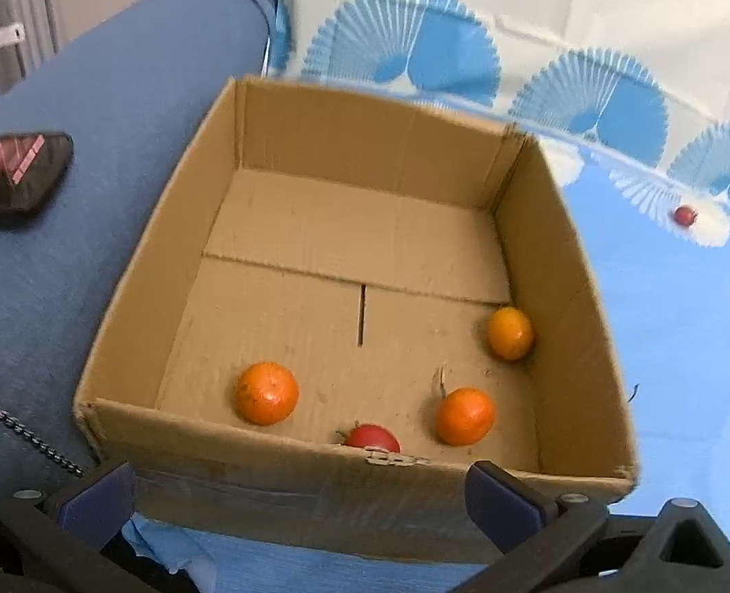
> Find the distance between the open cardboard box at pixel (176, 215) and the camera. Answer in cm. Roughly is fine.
32 cm
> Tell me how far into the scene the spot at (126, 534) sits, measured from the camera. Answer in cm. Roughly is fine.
27 cm
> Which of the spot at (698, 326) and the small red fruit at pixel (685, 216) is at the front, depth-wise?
the spot at (698, 326)
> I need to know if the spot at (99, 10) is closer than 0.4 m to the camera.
no
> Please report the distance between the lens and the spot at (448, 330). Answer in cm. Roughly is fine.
40 cm
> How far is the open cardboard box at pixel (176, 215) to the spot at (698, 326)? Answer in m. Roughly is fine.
0.57 m
